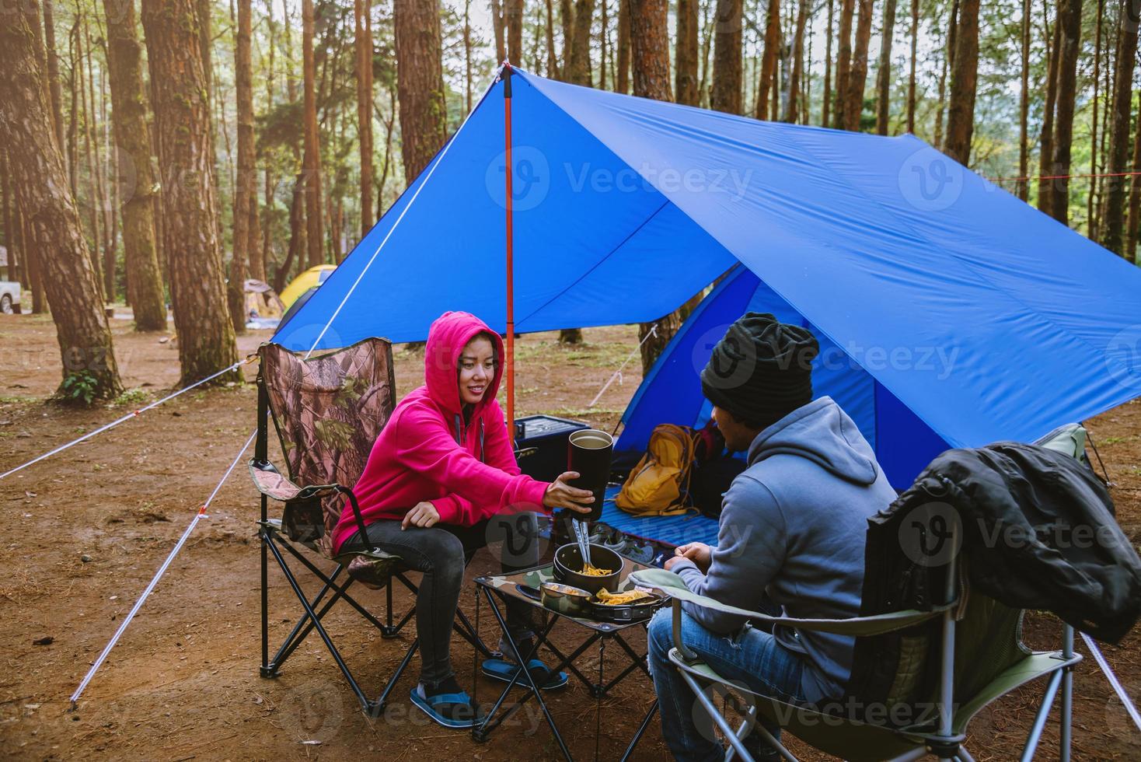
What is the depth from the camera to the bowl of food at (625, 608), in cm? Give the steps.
Edge pixels: (585, 608), (662, 604)
True size across the view ≈ 19.9 cm
Size in the image = √((662 - 585)² + (608 - 604)²) = 77 px
Focal length ≈ 810 px
Distance = focal length × true size / size in the image = 810 × 19.9 / 77 = 209.3 cm
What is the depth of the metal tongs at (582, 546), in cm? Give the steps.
Edge pixels: (572, 517), (587, 570)
True size across the view ≈ 15.5 cm
Size in the image = √((587 - 572)² + (570 - 517)²) = 55 px
Distance = focal length × true size / size in the image = 810 × 15.5 / 55 = 228.3 cm
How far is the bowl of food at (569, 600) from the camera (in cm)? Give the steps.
Edge pixels: (539, 590), (588, 605)
True size across the view ≈ 13.0 cm
Size in the image = √((588 - 539)² + (605 - 590)²) = 51 px
Distance = focal length × true size / size in the image = 810 × 13.0 / 51 = 206.5 cm
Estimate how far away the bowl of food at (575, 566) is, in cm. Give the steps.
Edge pixels: (553, 567), (623, 567)
True size across the view ≈ 19.1 cm
Size in the image = 623 - 553 = 70 px
Distance = focal length × true size / size in the image = 810 × 19.1 / 70 = 221.0 cm
